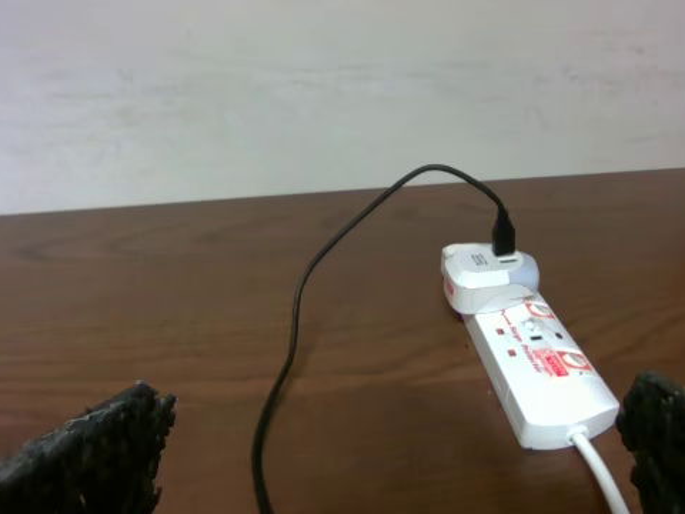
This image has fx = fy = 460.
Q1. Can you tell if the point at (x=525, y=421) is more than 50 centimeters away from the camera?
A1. No

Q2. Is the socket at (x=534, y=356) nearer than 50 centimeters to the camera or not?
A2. Yes

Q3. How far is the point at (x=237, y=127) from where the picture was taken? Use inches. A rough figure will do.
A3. 23 inches

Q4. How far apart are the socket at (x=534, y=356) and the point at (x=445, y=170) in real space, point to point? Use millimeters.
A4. 347 millimeters

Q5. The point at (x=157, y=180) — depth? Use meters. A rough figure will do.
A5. 0.61 meters

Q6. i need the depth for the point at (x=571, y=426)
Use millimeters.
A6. 254 millimeters

